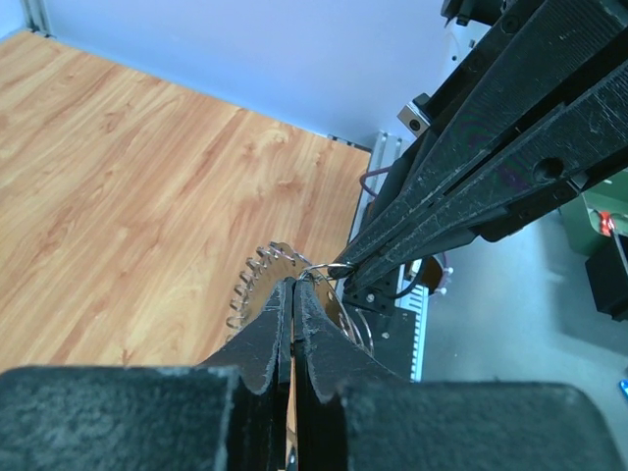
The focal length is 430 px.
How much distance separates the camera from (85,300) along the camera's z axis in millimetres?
486

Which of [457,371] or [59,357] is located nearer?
[59,357]

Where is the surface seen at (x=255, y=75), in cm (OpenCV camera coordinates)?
(-11.3, -30.9, 81.5)

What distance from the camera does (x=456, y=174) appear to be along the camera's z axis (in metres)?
0.15

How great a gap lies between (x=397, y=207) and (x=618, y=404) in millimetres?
614

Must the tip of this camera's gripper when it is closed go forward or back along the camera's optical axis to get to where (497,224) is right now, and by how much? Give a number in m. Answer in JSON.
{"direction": "forward", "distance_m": 0.043}

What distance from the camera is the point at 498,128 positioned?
14.3 centimetres

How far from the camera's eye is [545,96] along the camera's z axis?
141 millimetres

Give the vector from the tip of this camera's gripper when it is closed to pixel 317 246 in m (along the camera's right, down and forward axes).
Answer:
(0.012, -0.002, 0.476)

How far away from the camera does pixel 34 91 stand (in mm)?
687

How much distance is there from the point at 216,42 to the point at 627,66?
2.560 ft

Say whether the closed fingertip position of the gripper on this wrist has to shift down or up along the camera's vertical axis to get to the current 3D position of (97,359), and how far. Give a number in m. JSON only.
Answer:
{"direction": "down", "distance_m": 0.116}

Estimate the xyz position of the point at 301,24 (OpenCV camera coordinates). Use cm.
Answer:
(-2.2, -36.2, 72.7)

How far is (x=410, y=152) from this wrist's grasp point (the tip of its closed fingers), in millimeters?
91

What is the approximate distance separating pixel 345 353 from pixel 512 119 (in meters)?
0.10

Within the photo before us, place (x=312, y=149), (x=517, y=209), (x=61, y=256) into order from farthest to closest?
1. (x=312, y=149)
2. (x=61, y=256)
3. (x=517, y=209)

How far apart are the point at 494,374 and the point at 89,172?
630 mm

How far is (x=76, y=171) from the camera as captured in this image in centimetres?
60.4

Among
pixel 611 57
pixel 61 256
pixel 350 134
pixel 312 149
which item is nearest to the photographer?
pixel 611 57

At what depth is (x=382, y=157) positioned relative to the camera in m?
0.79

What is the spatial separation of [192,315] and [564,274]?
59.8cm

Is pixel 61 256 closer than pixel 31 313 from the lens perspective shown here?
No

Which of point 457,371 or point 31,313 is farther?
point 457,371

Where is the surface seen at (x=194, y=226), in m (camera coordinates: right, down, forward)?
(-0.169, -0.013, 0.593)

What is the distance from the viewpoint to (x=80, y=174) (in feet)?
1.98

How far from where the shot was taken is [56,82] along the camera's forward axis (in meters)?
0.71

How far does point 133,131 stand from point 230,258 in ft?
0.96
